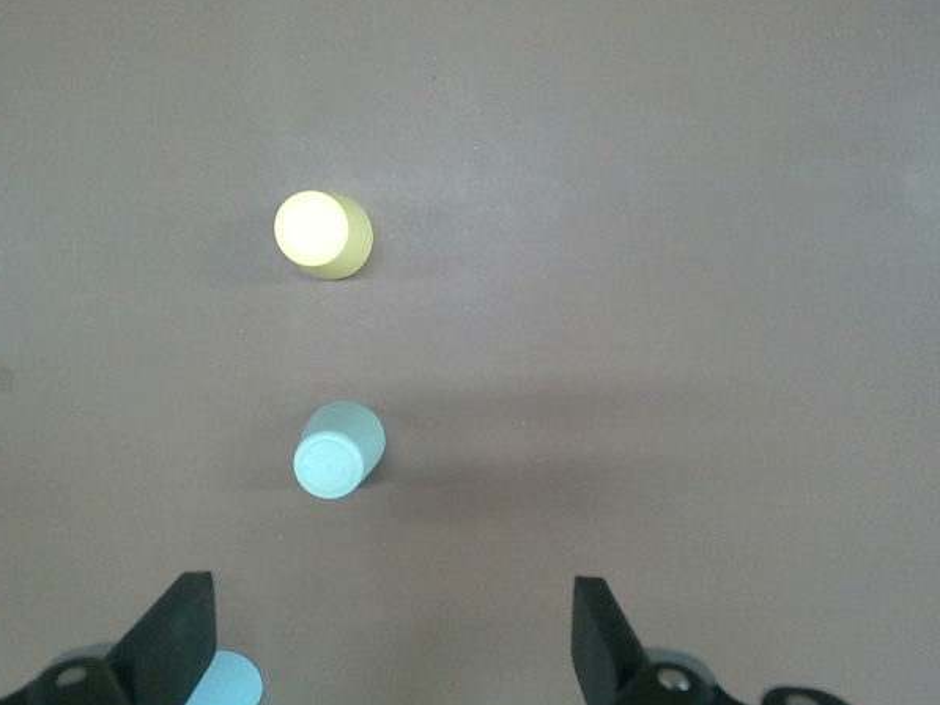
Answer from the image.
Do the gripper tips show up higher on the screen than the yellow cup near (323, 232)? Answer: No.
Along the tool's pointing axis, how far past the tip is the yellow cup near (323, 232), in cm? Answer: 30.9 cm.
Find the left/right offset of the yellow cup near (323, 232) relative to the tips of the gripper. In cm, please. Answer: Left 7.3 cm.
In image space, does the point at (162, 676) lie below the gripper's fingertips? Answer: Yes.
